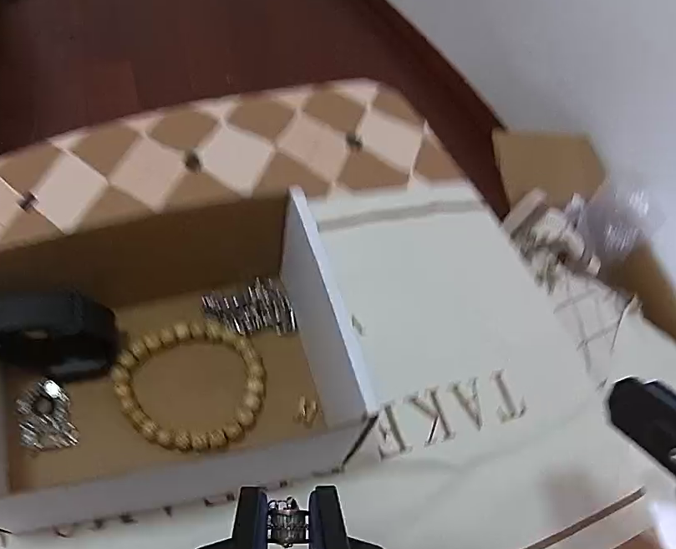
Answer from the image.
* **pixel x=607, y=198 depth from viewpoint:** 74.1 cm.
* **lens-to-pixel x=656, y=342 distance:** 66.1 cm.
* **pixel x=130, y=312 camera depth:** 26.9 cm.
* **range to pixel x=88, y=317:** 22.4 cm.
